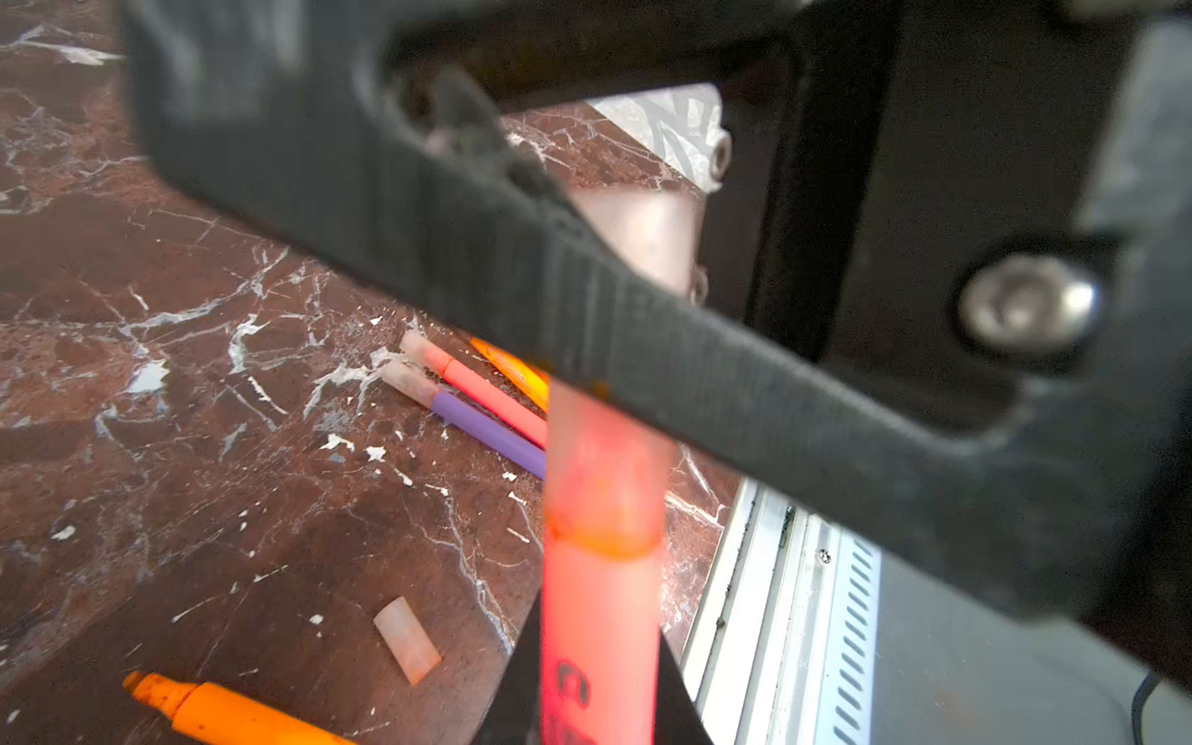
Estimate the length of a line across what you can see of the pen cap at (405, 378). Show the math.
Real span ≈ 4.0 cm
Endpoints: (384, 365), (434, 397)
Span in pixels = √((434 − 384)² + (397 − 365)²) = 59 px
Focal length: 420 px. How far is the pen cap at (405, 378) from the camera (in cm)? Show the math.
Depth = focal length × real span ÷ span in pixels = 420 × 4.0 ÷ 59 = 28.5 cm
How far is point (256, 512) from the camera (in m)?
0.218
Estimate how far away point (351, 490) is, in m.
0.238
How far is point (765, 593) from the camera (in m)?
0.297
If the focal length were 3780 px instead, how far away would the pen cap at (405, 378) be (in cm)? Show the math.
Depth = focal length × real span ÷ span in pixels = 3780 × 4.0 ÷ 59 = 256.3 cm
